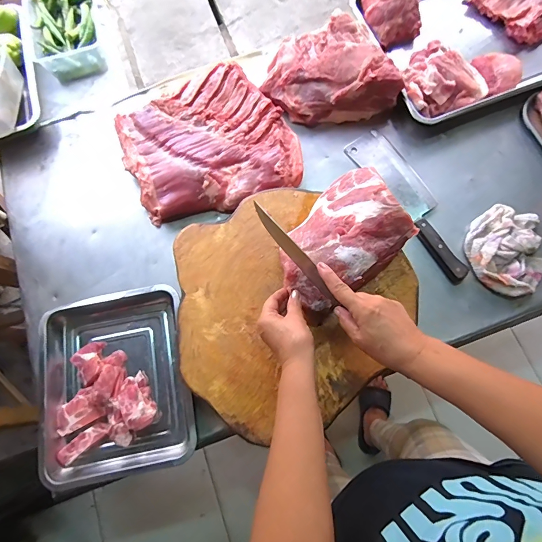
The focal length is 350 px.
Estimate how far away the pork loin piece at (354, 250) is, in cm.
56.2
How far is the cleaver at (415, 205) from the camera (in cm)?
71.4
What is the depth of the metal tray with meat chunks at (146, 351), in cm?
62.8
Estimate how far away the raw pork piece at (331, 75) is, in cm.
76.1
